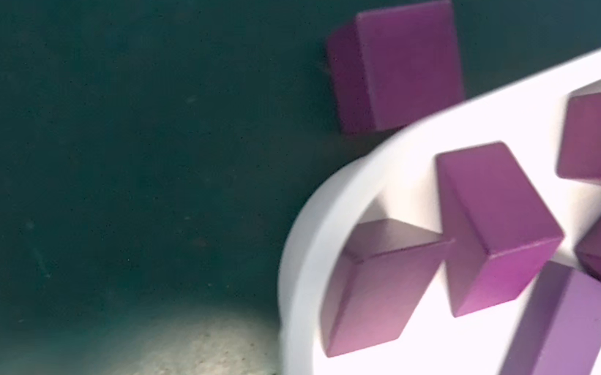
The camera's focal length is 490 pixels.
Q: depth check: point (499,335) vs point (155,330), which is farther
A: point (499,335)
